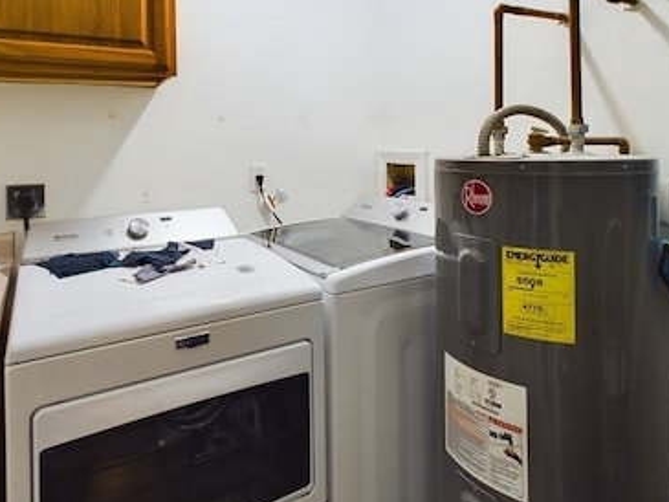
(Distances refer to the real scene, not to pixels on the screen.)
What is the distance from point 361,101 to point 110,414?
1.75m

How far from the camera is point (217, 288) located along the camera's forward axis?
1.26 metres

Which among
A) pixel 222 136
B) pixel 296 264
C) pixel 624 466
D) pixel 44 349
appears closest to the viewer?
pixel 44 349

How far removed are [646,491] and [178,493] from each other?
3.26 ft

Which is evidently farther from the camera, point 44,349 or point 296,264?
point 296,264

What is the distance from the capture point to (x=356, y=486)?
1.43 metres

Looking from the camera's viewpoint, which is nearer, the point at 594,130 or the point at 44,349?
the point at 44,349

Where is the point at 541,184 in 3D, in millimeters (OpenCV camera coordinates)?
(406, -133, 1101)

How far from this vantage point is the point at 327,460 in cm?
139

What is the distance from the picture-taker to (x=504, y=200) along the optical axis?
3.74 feet

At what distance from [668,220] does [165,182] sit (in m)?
1.56

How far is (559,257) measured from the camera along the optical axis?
110cm

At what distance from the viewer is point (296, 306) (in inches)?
51.0

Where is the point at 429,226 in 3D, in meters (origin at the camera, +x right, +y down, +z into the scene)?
(0.32, -0.09, 1.86)

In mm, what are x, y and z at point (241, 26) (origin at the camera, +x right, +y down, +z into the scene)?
(-363, -863, 2052)

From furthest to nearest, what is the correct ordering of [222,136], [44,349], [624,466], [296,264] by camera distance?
1. [222,136]
2. [296,264]
3. [624,466]
4. [44,349]

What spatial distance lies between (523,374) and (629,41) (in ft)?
3.19

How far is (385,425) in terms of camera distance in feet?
4.84

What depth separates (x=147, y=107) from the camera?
1886mm

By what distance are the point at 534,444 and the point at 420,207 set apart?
962 mm

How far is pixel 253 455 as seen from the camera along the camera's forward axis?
126 cm

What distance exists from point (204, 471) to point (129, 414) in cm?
24

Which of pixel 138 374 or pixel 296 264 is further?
pixel 296 264
